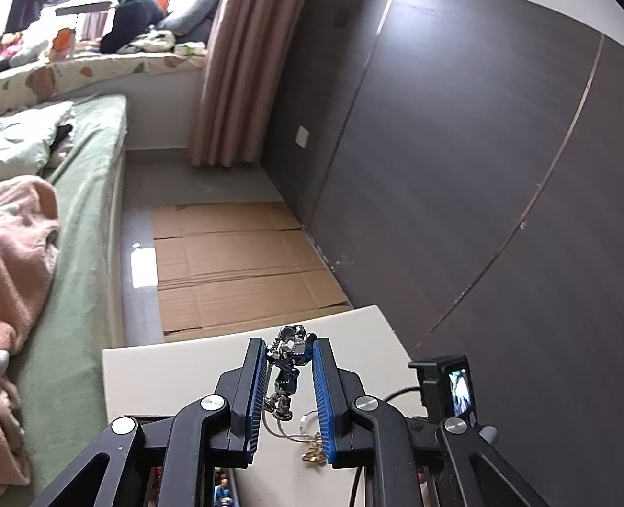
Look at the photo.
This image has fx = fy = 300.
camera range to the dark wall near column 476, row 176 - 645 millimetres
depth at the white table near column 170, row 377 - 307 millimetres
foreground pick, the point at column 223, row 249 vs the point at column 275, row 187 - the point at column 223, row 249
